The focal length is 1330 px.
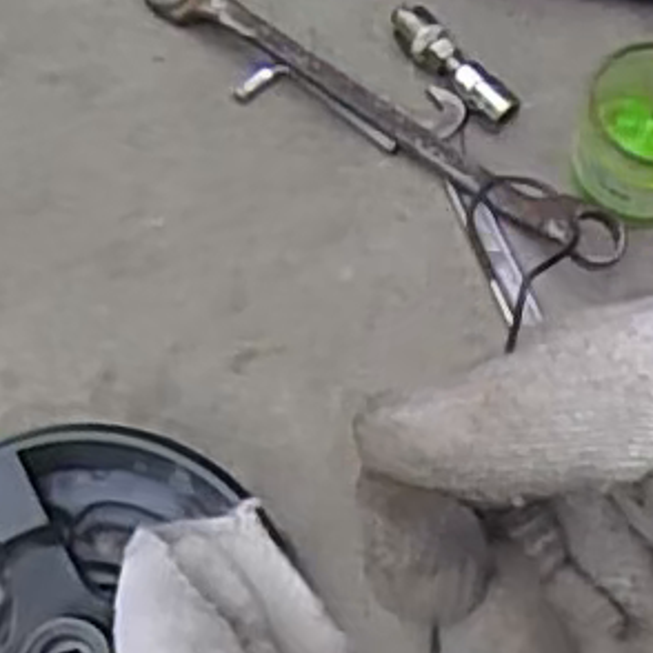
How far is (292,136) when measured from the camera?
62.5cm

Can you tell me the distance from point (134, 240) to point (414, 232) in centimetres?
12.8

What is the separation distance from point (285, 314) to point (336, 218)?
51 mm

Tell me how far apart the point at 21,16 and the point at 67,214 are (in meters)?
0.114

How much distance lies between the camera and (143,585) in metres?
0.288

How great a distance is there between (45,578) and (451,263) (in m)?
0.220

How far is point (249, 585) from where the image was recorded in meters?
0.332

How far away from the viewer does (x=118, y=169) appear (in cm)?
62.1

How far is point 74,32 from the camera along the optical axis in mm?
649

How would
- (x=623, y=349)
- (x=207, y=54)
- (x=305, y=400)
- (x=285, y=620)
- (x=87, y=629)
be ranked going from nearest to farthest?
(x=623, y=349)
(x=285, y=620)
(x=87, y=629)
(x=305, y=400)
(x=207, y=54)

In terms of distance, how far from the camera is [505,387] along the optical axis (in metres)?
0.265

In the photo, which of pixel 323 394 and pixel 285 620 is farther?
pixel 323 394

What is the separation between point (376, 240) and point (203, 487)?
0.142 metres

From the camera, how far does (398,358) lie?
1.938 feet

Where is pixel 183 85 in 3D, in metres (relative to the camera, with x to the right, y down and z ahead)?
(-0.069, -0.116, 0.637)

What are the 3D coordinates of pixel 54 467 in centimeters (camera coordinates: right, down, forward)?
(-11.0, 5.7, 55.1)

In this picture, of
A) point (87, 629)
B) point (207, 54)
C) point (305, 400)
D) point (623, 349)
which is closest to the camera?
point (623, 349)

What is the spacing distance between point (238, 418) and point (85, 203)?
0.126 metres

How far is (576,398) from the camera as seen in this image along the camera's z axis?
0.259 metres

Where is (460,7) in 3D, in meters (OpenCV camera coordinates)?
(0.066, -0.158, 0.646)

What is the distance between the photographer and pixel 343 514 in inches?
22.47
